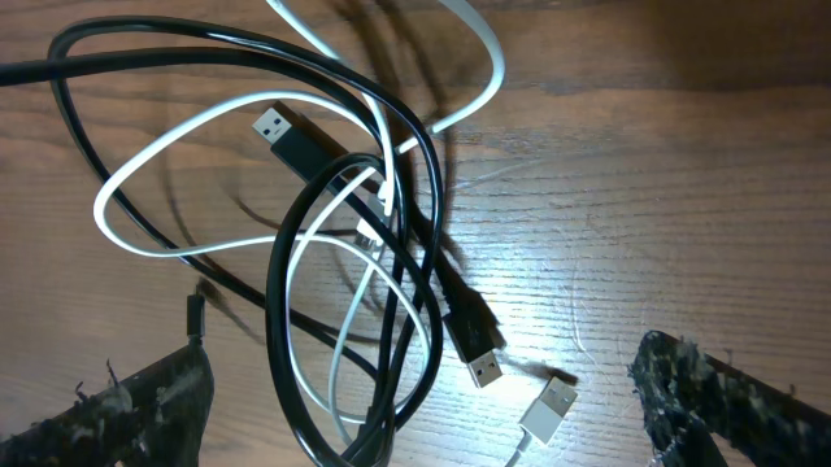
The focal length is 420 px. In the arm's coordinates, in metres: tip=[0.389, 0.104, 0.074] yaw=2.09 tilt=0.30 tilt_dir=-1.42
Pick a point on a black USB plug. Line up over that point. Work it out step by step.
Black USB plug: pixel (481, 363)
Where the gripper would land: (470, 254)
Error right in the picture ≈ 0.007 m
Error up in the picture ≈ -0.050 m
Picture right, in the arm's axes = (cos(yaw), sin(yaw)) = (cos(2.09), sin(2.09)) = (-0.496, 0.868)
Picture up, in the arm's axes = (-sin(yaw), cos(yaw)) = (-0.868, -0.496)
Move = error right × picture right + error up × picture up = 0.007 × (-0.496, 0.868) + (-0.050) × (-0.868, -0.496) = (0.040, 0.031) m
New position = tip + move = (0.389, 0.104) + (0.040, 0.031) = (0.429, 0.135) m
Distance to move = √(0.040² + 0.031²) = 0.051 m
Lined up already (within 0.02 m)? 0.051 ≥ 0.02, so no
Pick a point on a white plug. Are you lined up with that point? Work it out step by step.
White plug: pixel (548, 405)
Where the gripper would land: (470, 254)
Error right in the picture ≈ 0.038 m
Error up in the picture ≈ -0.069 m
Picture right, in the arm's axes = (cos(yaw), sin(yaw)) = (cos(2.09), sin(2.09)) = (-0.496, 0.868)
Picture up, in the arm's axes = (-sin(yaw), cos(yaw)) = (-0.868, -0.496)
Move = error right × picture right + error up × picture up = 0.038 × (-0.496, 0.868) + (-0.069) × (-0.868, -0.496) = (0.041, 0.067) m
New position = tip + move = (0.389, 0.104) + (0.041, 0.067) = (0.430, 0.171) m
Distance to move = √(0.041² + 0.067²) = 0.079 m
Lined up (within 0.02 m)? 0.079 ≥ 0.02, so no
